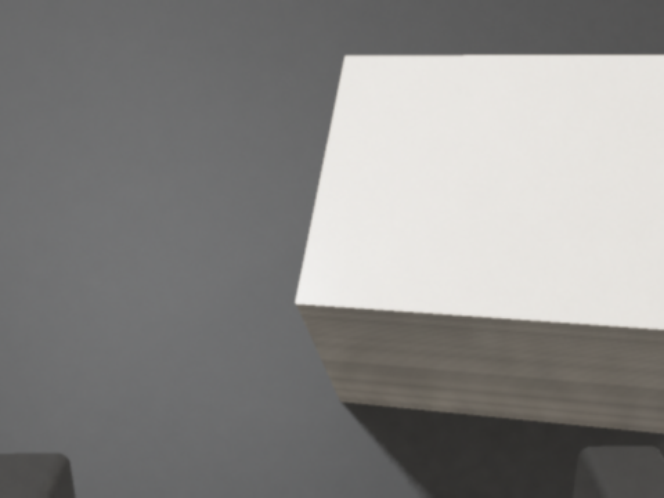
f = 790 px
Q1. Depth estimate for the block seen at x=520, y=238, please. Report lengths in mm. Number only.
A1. 116

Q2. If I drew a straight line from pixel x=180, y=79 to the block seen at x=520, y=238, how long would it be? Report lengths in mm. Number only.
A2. 120

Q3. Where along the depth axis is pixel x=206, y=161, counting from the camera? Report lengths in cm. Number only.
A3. 19.0

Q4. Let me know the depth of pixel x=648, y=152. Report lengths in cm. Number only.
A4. 12.0

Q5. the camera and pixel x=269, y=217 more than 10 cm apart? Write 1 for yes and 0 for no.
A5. 1

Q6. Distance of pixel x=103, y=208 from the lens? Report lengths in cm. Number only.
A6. 18.8

